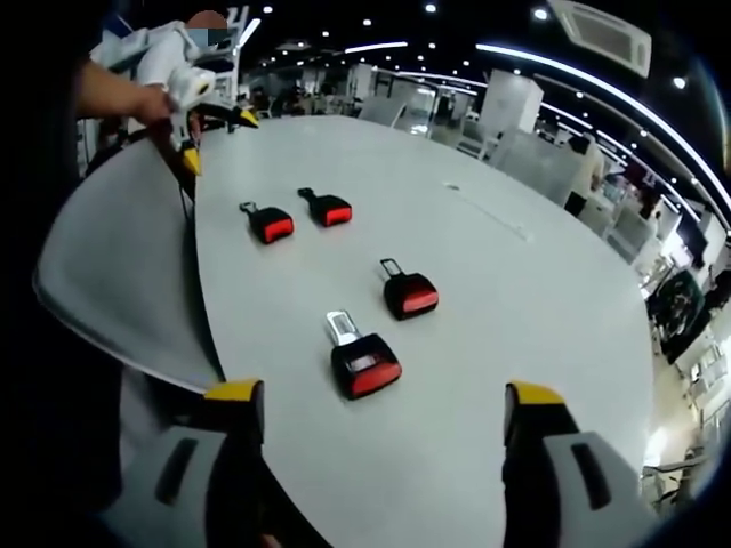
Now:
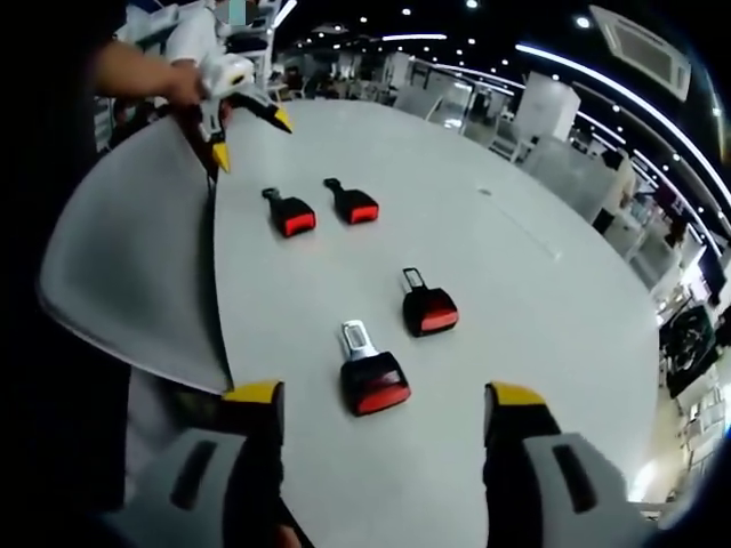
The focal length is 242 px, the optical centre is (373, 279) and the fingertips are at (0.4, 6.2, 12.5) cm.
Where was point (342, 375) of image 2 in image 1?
[332, 359]
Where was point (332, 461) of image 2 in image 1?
[333, 447]
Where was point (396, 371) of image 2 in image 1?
[386, 350]
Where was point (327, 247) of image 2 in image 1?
[305, 249]
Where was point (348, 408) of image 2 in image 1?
[342, 391]
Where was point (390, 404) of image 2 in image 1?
[382, 384]
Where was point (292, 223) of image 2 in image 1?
[272, 229]
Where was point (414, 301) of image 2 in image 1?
[394, 287]
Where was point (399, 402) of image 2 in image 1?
[391, 381]
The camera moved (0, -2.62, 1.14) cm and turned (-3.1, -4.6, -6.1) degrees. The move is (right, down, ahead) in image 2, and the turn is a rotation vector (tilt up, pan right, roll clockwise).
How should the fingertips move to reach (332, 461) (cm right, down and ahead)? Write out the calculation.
Same point in image 1: (333, 447)
Lens distortion: too large to triangulate
Depth ≈ 15.0 cm
Right of the camera ≈ -3.3 cm
Down from the camera ≈ 14.6 cm
Offset = (right, down, depth) - fingertips = (-3.3, 14.6, 15.0) - (0.4, 6.2, 12.5) = (-3.7, 8.4, 2.5) cm
Would the fingertips close on that exact spot? no
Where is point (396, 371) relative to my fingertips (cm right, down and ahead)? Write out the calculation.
Same point in image 1: (386, 350)
Lens distortion: too large to triangulate
Depth ≈ 18.7 cm
Right of the camera ≈ 1.9 cm
Down from the camera ≈ 7.6 cm
Offset = (right, down, depth) - fingertips = (1.9, 7.6, 18.7) - (0.4, 6.2, 12.5) = (1.5, 1.4, 6.2) cm
Would the fingertips close on that exact spot? no
